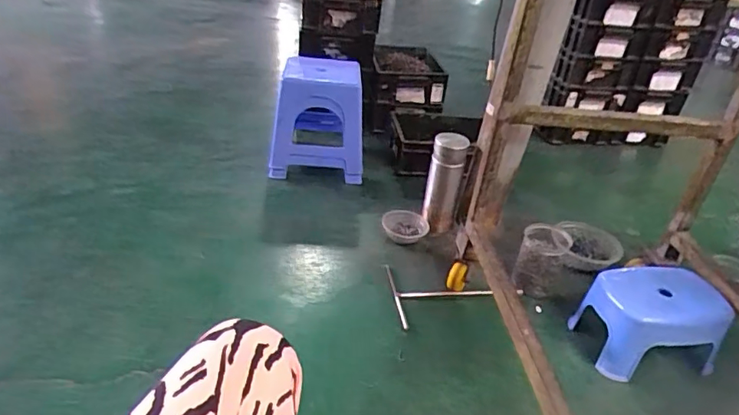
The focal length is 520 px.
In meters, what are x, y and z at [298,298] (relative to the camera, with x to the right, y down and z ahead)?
(-0.148, 0.189, 1.084)

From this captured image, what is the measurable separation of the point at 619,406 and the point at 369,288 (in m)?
0.52

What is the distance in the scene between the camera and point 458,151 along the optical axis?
4.019ft

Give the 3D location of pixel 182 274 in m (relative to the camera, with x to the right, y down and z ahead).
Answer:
(-0.400, 0.143, 1.115)

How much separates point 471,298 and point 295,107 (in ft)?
2.23

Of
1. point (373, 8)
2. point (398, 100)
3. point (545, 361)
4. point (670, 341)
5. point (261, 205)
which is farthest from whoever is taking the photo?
point (398, 100)

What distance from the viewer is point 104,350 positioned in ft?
3.02

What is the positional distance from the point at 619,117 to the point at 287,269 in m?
0.75

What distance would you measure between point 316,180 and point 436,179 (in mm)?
384

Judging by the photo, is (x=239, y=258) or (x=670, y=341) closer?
(x=670, y=341)

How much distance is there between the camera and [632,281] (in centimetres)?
102.1

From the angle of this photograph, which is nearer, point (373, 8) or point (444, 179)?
point (444, 179)

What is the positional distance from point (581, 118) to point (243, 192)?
0.86m

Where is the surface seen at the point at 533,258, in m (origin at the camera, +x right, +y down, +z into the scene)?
(0.365, 0.112, 1.154)

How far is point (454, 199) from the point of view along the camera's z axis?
132.2 cm

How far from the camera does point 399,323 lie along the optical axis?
1050 millimetres

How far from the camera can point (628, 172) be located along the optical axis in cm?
182.6

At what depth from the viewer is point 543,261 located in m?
1.15

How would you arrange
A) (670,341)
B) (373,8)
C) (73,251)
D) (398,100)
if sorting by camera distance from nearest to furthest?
1. (670,341)
2. (73,251)
3. (373,8)
4. (398,100)

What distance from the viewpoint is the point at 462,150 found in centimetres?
122.5

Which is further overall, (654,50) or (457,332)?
(654,50)

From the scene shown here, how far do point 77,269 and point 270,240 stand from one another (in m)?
0.42

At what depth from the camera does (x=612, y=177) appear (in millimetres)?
1801
